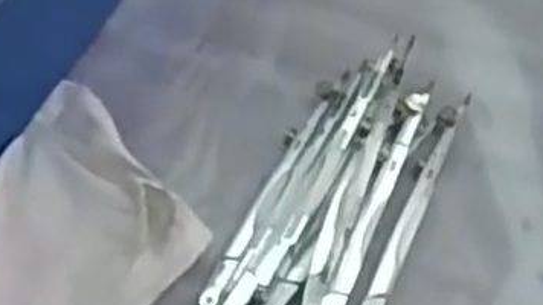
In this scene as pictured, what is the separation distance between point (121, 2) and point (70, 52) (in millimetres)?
39

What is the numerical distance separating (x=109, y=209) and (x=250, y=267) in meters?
0.053

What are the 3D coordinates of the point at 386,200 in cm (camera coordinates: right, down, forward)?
(4.0, 1.7, 37.0)

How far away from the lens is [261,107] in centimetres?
40.9

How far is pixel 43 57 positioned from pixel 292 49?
95mm

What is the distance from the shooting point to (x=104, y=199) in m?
0.374

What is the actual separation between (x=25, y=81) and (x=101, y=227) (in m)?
0.066

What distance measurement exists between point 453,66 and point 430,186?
0.055 meters

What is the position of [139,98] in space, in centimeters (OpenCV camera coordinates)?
(-5.1, -2.1, 42.0)

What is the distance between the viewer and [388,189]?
1.220 feet

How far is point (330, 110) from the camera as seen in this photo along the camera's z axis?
0.397 metres

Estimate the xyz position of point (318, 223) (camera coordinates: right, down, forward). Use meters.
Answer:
(0.016, 0.024, 0.365)

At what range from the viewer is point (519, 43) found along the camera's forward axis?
0.408m

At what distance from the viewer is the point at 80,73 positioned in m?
0.429

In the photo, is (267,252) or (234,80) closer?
(267,252)

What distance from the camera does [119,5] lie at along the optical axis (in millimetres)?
449

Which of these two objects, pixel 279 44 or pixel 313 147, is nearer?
pixel 313 147

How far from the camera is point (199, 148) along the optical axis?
40.1 centimetres

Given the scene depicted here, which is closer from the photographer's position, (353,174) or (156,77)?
(353,174)

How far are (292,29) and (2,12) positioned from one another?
0.120 m

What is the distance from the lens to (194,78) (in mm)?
422
